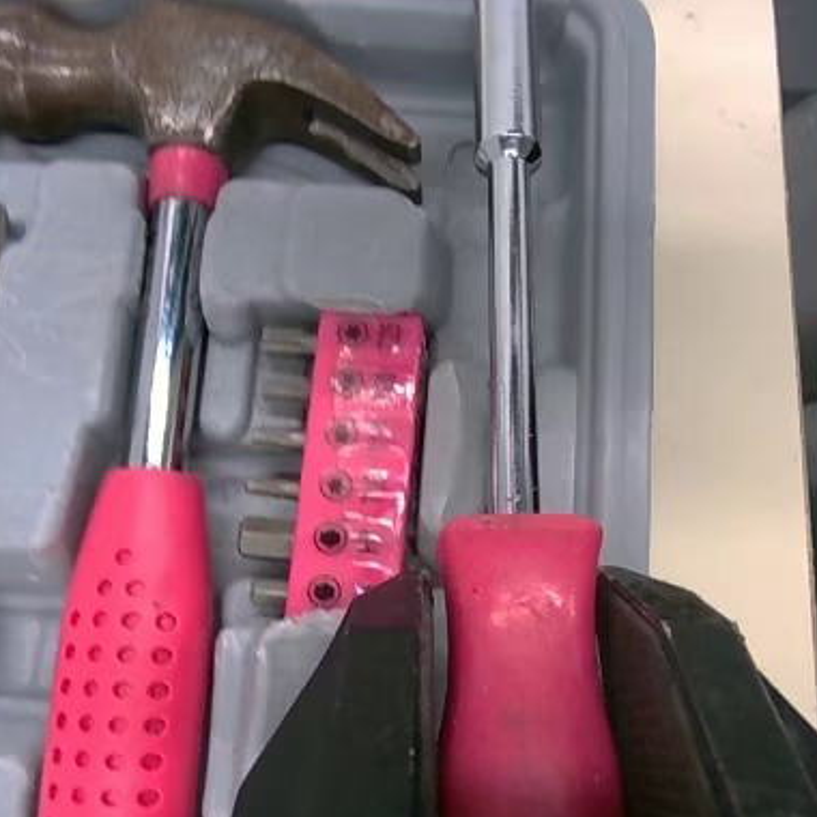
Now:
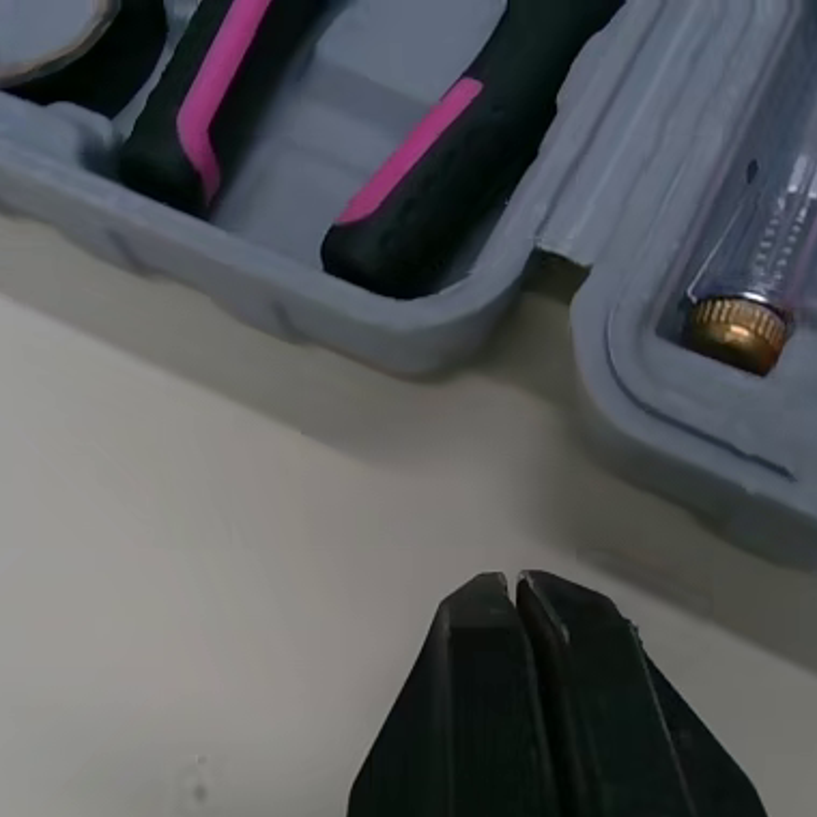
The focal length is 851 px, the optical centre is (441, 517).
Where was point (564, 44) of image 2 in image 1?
out of view
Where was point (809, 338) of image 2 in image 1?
out of view
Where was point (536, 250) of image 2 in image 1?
out of view
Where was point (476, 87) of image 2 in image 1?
out of view
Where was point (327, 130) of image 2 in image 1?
out of view
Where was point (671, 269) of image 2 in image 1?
out of view
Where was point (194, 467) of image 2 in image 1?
out of view
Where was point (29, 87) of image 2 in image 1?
out of view
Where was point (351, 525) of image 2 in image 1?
out of view
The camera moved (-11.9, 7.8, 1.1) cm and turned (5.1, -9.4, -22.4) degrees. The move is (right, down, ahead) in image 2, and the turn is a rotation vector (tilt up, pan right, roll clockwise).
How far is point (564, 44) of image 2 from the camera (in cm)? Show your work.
In image 1: out of view, so can't triangulate
Depth ≈ 11.3 cm
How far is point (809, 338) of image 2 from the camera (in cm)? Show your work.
In image 1: out of view, so can't triangulate
Depth ≈ 10.9 cm
